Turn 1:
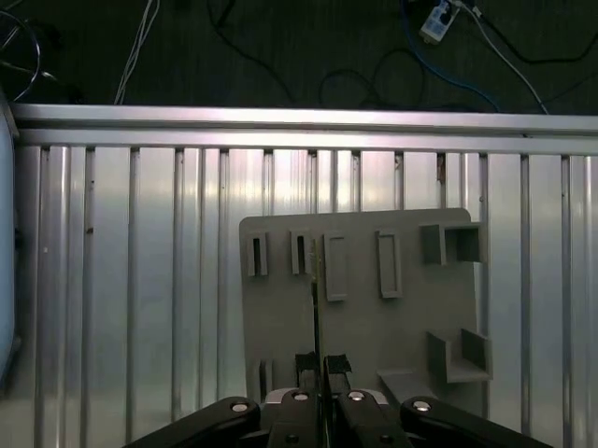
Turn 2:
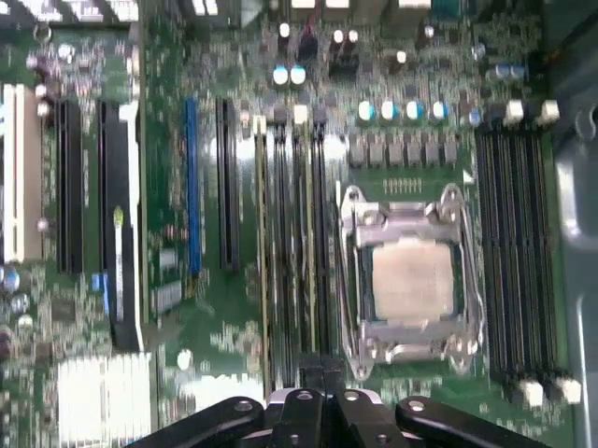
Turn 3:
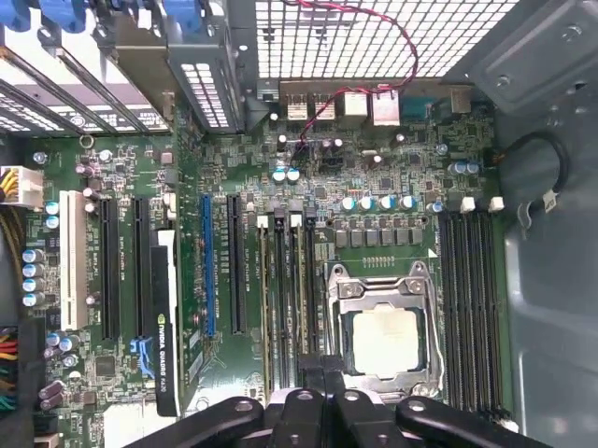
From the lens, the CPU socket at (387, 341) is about 24.2 cm away.
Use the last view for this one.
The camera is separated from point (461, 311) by 25.0 cm.
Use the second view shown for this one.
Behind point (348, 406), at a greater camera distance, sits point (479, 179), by 9.7 cm.
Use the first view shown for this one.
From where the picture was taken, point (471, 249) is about 30.3 cm away.
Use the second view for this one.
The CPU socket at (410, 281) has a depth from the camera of 19.4 cm.
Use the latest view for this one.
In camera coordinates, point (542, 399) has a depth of 22.9 cm.
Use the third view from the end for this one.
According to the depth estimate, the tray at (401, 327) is 32.5 cm from the camera.
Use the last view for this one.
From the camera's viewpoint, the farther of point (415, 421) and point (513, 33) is point (513, 33).
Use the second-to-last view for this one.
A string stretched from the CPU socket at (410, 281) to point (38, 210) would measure 19.5 cm.
